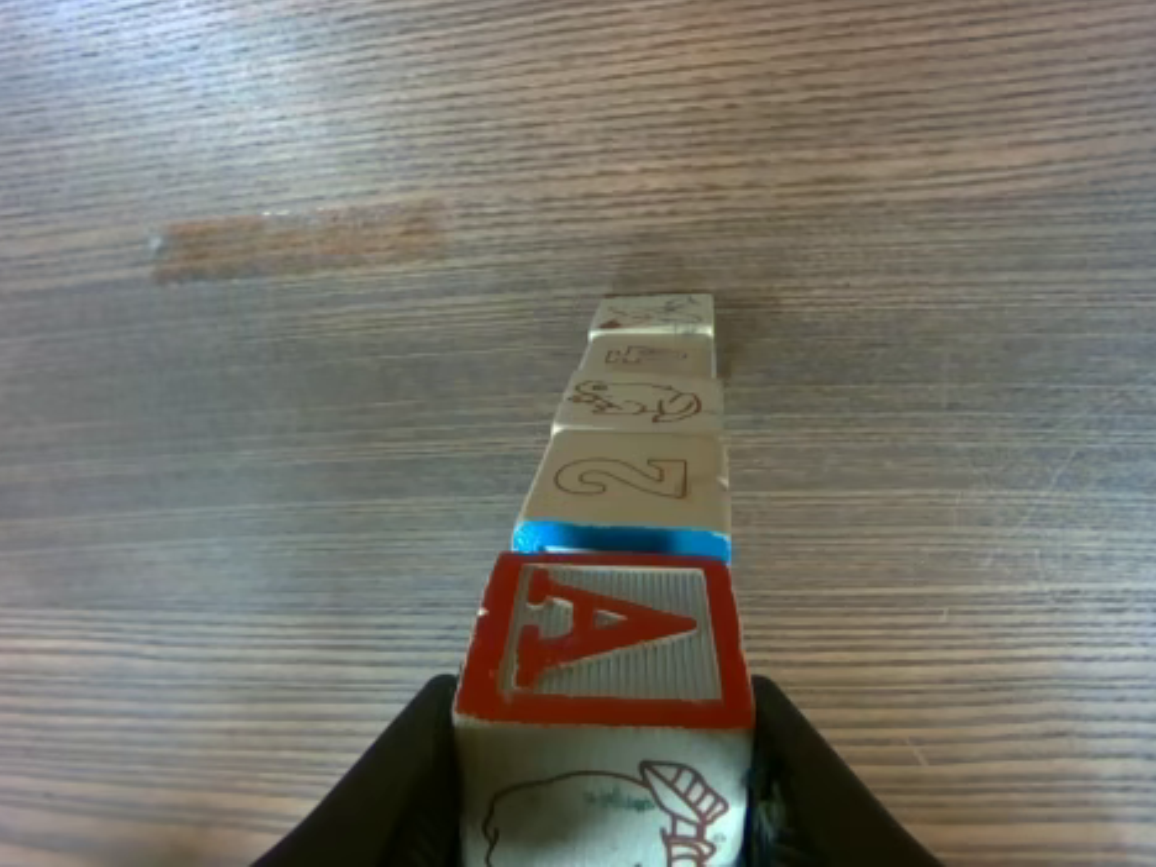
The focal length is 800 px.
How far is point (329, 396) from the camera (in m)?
0.246
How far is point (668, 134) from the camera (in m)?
0.203
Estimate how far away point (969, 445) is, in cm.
22.7
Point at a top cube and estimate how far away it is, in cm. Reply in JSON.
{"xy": [675, 312], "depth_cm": 20.4}
